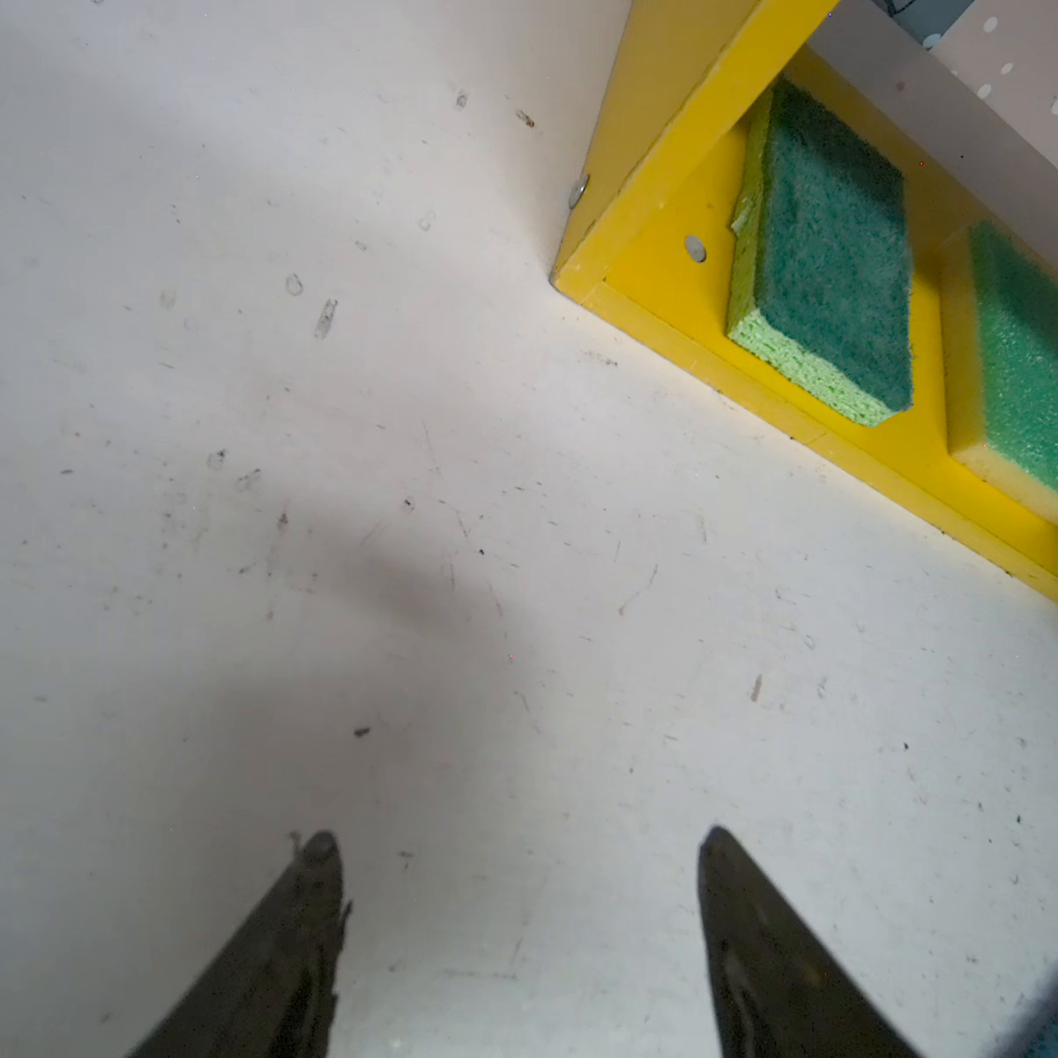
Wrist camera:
the depth at the green sponge located at [817, 310]?
1: 9 cm
2: 20 cm
Answer:
2
length the green sponge located at [817, 310] please
1: 47 cm
2: 94 cm
3: 12 cm
4: 23 cm
Answer:
3
